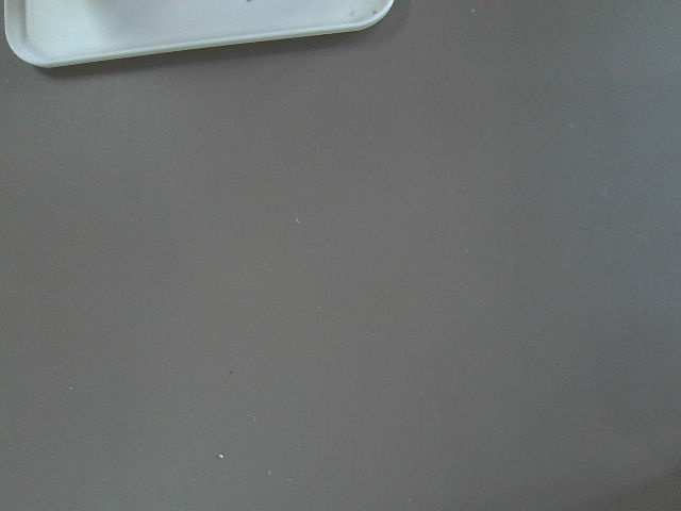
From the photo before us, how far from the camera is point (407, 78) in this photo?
0.37 m

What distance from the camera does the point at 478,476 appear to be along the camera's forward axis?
344 mm

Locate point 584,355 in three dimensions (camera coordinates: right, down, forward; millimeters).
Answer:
(169, 67, 344)

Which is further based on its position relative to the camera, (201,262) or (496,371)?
(201,262)

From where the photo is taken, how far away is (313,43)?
37.5 centimetres

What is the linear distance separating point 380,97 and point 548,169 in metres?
0.13

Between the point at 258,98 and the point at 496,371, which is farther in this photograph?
the point at 258,98

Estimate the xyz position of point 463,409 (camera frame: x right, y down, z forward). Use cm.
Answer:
(8.6, 10.6, 34.8)

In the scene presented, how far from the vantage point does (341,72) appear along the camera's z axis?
0.37 meters

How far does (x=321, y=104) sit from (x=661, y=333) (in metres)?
0.29

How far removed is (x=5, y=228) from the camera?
38.5 cm

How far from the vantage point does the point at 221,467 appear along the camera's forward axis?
14.11 inches

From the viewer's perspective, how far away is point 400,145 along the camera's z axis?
0.36 meters

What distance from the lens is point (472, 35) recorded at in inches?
14.39

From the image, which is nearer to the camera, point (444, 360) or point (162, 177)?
point (444, 360)

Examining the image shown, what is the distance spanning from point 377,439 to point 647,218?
0.24m

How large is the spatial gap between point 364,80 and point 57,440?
35.4 cm

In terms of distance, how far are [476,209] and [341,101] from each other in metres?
0.13

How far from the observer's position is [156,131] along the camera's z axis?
1.249ft

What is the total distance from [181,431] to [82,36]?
1.028ft

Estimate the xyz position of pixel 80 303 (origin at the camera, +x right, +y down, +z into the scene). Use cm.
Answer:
(-19.8, 3.5, 37.6)
